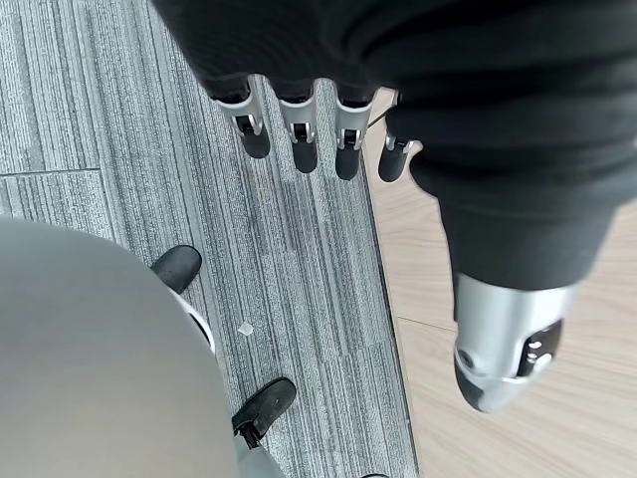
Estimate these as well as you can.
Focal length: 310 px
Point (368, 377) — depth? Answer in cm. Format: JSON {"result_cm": 69.9}
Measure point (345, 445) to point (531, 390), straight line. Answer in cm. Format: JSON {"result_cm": 39.9}
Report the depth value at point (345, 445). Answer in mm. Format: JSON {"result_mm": 667}
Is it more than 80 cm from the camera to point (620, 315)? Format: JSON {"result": false}
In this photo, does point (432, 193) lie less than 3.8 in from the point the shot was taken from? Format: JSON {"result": true}
